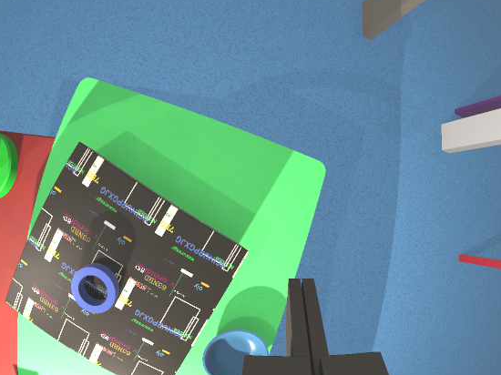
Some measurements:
Q1. Relative to the gripper, how far over to the left or right is the roll of tape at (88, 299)?
A1. Estimate: 7.7 inches left.

Q2. For the fingers to point straight at the bowl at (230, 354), how much horizontal and vertical travel is needed?
A2. Move the gripper 2.7 inches left and 9.9 inches down.

Q3. Which one are the fingertips closer to: the spot at (253, 231) or the box located at (145, 263)?
A3. The box located at (145, 263) is nearest.

